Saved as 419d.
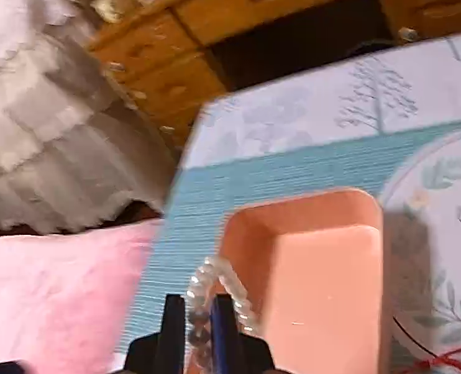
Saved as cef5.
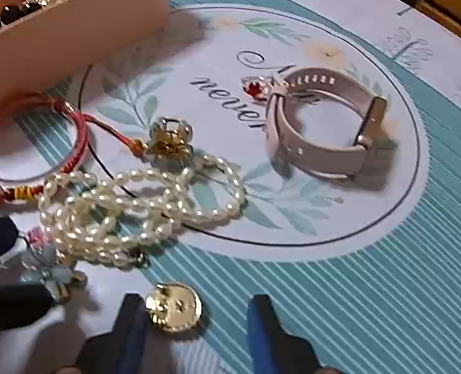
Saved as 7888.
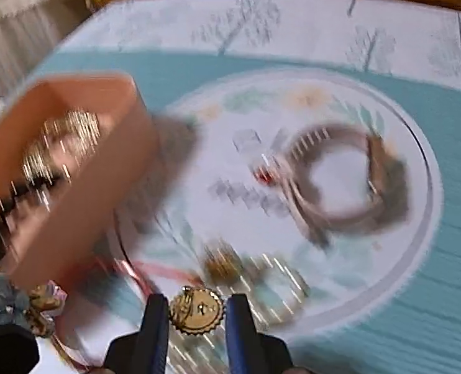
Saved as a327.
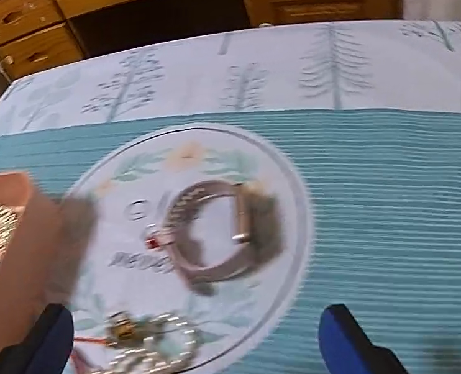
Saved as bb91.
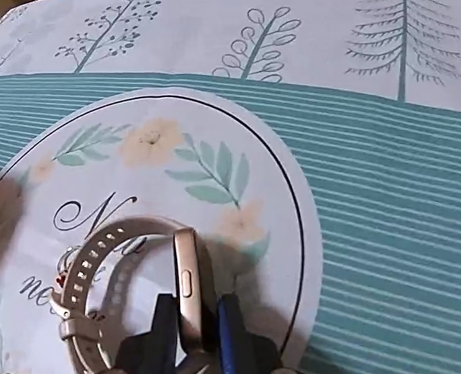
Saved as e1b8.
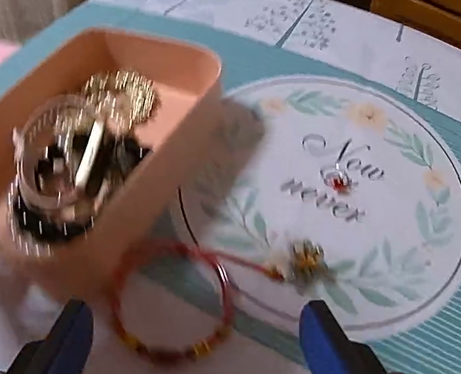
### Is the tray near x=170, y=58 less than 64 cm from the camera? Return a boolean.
True

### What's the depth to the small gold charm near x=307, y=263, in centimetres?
18.3 cm or so.

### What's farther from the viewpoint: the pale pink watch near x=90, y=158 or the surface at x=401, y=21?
The farther one is the surface at x=401, y=21.

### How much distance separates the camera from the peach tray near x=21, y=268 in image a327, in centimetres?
That's 22.5 cm.

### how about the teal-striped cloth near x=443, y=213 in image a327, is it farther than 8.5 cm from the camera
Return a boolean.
True

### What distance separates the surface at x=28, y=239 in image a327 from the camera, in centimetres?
Looks like 23.5 cm.

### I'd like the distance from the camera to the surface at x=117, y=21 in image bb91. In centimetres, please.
It's 26.9 cm away.

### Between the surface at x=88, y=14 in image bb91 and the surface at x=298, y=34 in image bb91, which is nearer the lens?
Closer: the surface at x=298, y=34 in image bb91

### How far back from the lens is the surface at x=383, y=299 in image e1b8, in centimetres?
Around 18.5 cm.

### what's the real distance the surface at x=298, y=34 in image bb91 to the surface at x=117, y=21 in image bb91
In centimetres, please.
Approximately 14.8 cm.

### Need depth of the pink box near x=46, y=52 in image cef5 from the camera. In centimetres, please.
Close to 17.0 cm.

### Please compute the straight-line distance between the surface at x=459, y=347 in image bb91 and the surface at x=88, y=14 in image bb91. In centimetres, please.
I'd say 34.7 cm.

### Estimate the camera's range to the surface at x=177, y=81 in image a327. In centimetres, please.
The surface at x=177, y=81 in image a327 sits about 35.8 cm away.

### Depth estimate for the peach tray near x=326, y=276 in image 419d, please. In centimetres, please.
I'd say 27.6 cm.

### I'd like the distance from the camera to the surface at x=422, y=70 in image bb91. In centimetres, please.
Estimated at 16.7 cm.

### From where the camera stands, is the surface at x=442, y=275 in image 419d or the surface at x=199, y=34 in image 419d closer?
The surface at x=442, y=275 in image 419d sits closer.

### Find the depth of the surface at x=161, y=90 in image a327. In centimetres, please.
Somewhere near 35.5 cm.

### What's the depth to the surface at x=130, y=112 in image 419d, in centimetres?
Around 129.5 cm.

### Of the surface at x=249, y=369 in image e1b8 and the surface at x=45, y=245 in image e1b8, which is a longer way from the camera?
I'd go with the surface at x=45, y=245 in image e1b8.

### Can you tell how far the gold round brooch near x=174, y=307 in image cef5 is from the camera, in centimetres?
That's 12.5 cm.

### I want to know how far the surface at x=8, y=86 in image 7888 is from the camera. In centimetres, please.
It's about 147.4 cm away.

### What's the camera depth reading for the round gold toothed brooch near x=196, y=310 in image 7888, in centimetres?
Around 12.9 cm.

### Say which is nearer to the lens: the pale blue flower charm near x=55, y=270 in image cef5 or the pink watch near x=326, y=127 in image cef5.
Closer: the pale blue flower charm

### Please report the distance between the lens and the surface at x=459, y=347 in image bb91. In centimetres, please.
10.3 cm.

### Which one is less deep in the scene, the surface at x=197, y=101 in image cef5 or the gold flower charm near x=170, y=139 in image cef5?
It's the gold flower charm near x=170, y=139 in image cef5.

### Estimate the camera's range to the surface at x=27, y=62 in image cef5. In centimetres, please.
I'd estimate 16.4 cm.

